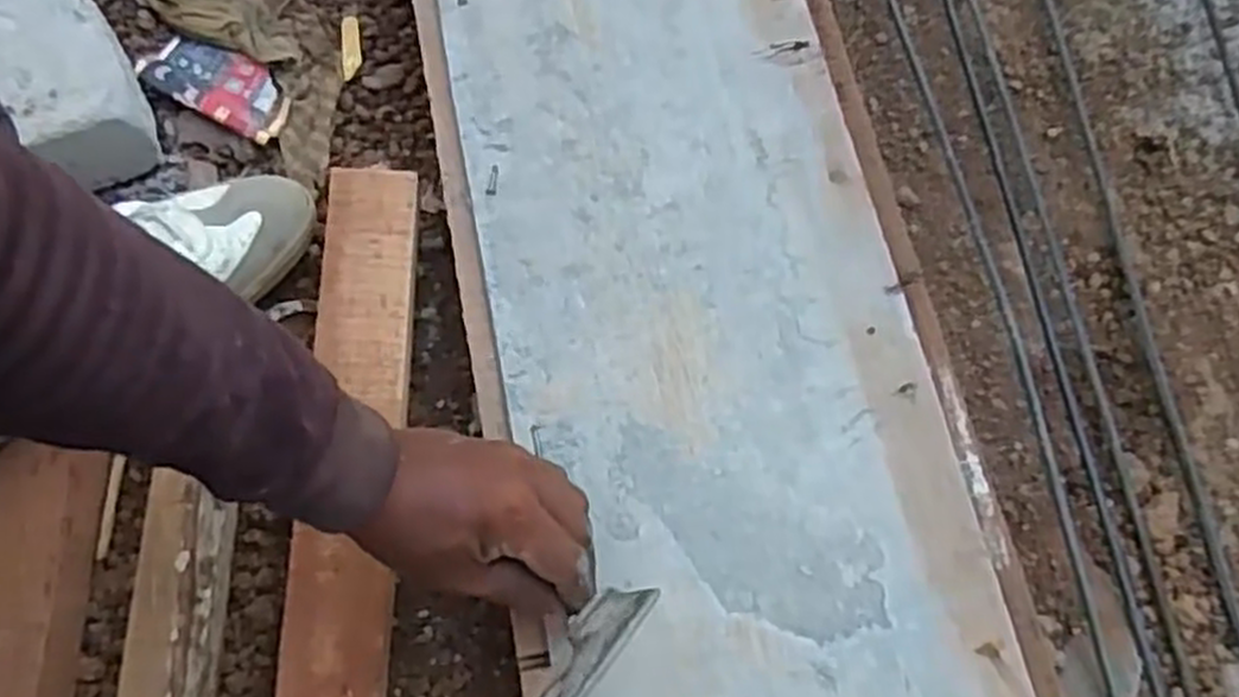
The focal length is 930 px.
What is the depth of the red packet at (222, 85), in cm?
69.4
